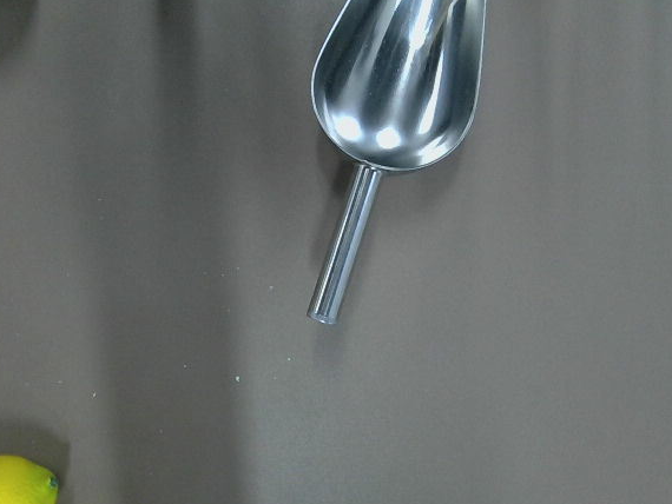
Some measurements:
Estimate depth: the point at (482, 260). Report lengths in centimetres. 36.7 cm
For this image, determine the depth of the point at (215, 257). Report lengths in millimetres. 362 mm
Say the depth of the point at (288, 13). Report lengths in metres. 0.353 m
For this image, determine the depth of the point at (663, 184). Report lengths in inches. 14.5 in
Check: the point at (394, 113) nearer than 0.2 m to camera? No
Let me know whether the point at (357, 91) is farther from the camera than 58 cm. No
